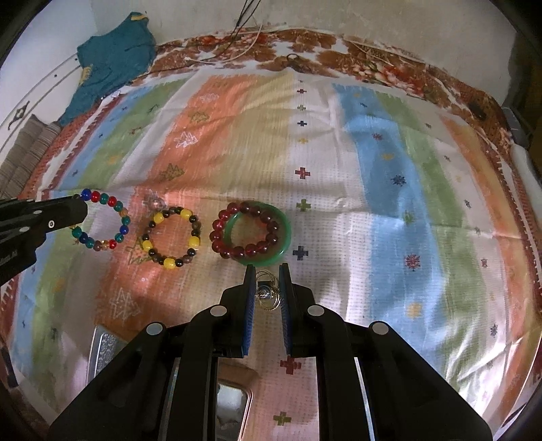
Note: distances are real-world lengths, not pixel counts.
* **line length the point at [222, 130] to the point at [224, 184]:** 12.3 cm
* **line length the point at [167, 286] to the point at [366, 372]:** 20.7 cm
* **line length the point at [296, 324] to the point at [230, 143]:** 28.0 cm
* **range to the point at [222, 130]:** 31.3 cm
